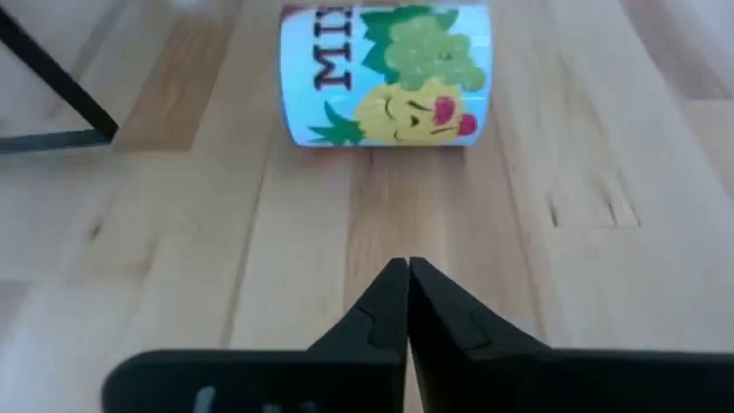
Comparing the spot at pixel [206, 284] with the spot at pixel [162, 94], the nearer to the camera is the spot at pixel [206, 284].
The estimated distance from the spot at pixel [48, 304] to the spot at pixel [461, 63] is 0.210 m.
The spot at pixel [461, 63] lies at roughly 0.159 m from the camera.
Measured from the camera, the spot at pixel [48, 304] is 0.167 m away.
Between the spot at pixel [206, 284] and the spot at pixel [441, 294], the distance is 0.126 m.
The spot at pixel [480, 122] is at a depth of 0.171 m.
For the spot at pixel [441, 294] versus the spot at pixel [417, 14], the deeper object is the spot at pixel [417, 14].
The direct distance between the spot at pixel [417, 14] and the spot at pixel [480, 122] works out to 0.054 m.
